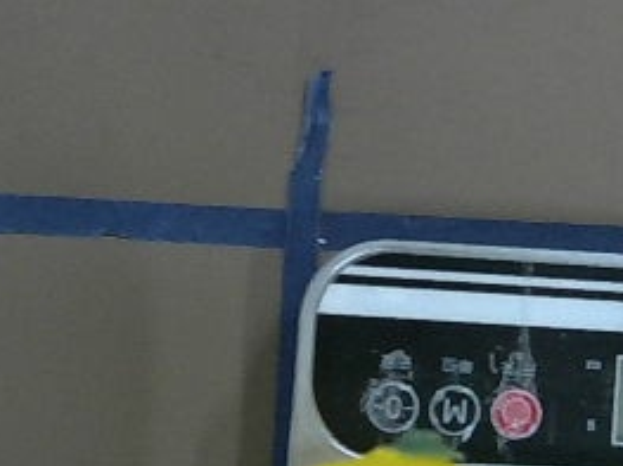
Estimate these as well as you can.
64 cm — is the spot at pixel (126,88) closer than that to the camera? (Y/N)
Y.

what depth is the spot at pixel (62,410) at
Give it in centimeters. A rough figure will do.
27 cm.

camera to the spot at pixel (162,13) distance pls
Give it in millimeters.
279 mm.

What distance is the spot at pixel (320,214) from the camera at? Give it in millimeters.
277 mm.

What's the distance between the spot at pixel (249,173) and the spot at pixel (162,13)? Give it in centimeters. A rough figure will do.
5 cm.

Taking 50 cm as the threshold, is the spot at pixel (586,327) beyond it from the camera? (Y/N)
N.

